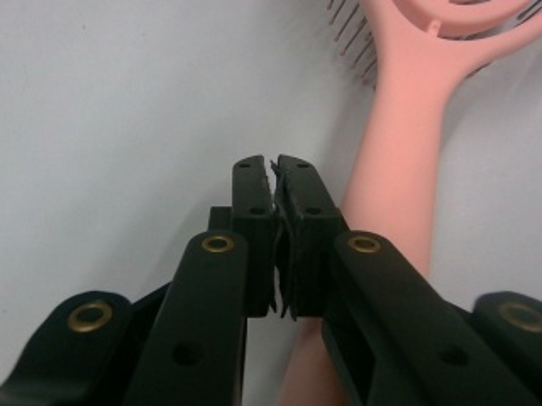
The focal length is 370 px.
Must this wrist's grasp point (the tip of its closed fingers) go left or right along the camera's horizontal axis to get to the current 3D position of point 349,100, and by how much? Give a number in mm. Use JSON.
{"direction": "right", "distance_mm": 26}

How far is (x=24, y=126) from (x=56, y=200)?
0.110 ft

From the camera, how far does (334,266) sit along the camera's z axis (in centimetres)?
7.2

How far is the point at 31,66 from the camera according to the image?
5.40 inches

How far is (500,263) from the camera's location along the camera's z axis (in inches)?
4.63

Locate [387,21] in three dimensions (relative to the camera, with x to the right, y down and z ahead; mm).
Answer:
(33, -52, 108)

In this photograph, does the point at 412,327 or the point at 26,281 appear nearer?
the point at 412,327

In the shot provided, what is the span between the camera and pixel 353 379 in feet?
0.214

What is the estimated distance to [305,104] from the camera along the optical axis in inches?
5.19

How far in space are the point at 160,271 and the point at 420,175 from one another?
8.3 cm

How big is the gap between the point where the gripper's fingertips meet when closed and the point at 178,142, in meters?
0.045

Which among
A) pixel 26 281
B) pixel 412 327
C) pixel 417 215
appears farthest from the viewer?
pixel 26 281

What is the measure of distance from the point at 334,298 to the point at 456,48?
0.080m

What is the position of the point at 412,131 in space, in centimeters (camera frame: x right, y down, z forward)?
(3.7, -1.9, 10.1)

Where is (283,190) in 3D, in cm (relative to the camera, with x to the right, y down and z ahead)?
(0.3, -0.3, 9.1)

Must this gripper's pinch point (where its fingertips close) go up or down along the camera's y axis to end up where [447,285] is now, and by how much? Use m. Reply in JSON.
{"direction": "down", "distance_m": 0.023}

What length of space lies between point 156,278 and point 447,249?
3.66 inches

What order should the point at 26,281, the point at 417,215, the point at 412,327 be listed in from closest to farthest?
the point at 412,327
the point at 417,215
the point at 26,281

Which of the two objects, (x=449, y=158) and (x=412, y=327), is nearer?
(x=412, y=327)

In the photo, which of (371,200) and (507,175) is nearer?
(371,200)

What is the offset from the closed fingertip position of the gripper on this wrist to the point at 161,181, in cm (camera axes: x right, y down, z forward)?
(-4.0, -0.9, 1.3)

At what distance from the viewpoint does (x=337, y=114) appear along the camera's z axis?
5.15 inches

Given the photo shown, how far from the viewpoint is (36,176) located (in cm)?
12.6

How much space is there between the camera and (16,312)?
0.114 meters

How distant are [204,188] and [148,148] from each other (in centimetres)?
2.6

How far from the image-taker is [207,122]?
5.14 inches

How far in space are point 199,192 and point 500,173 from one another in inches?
3.92
